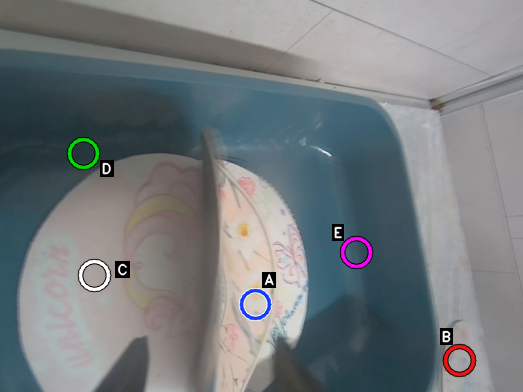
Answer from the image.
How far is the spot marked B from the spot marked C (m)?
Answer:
0.569 m.
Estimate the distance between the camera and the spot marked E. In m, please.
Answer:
0.313 m.
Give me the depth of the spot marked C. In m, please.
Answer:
0.143 m.
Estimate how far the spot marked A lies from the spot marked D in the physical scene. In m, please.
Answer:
0.162 m.
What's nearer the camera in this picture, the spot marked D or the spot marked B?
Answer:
The spot marked D.
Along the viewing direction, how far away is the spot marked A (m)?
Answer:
0.213 m.
